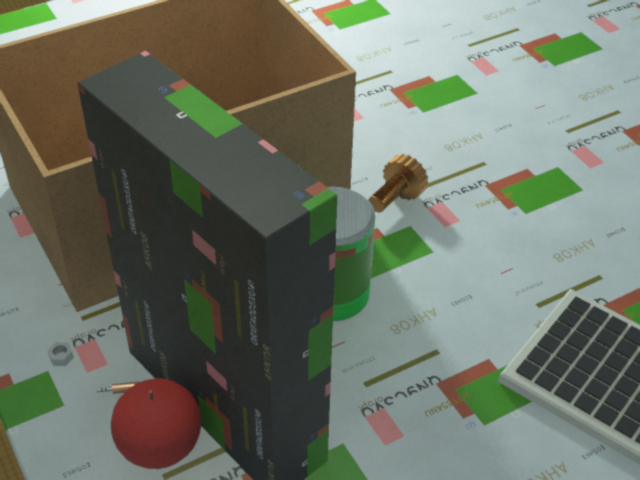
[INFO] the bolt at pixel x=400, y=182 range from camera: 102.8 centimeters.
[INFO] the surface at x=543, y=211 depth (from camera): 104.7 centimeters.
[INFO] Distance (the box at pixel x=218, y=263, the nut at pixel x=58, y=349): 30.9 centimeters.
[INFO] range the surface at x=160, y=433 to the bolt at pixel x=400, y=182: 38.4 centimeters.
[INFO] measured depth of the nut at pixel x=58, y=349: 90.4 centimeters.
